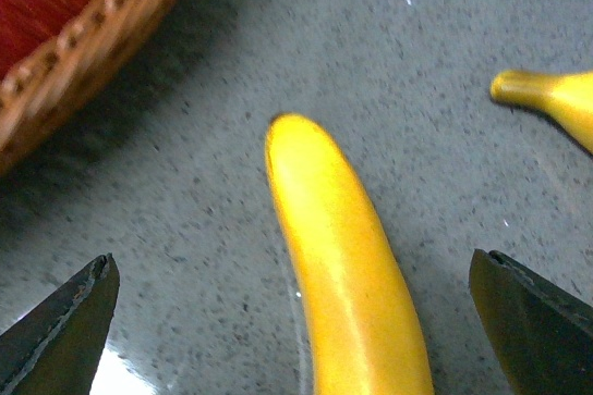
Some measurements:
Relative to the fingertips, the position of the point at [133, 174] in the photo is higher.
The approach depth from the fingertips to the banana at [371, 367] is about 0.3 inches.
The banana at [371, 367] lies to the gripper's right.
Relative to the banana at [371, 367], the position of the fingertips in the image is higher.
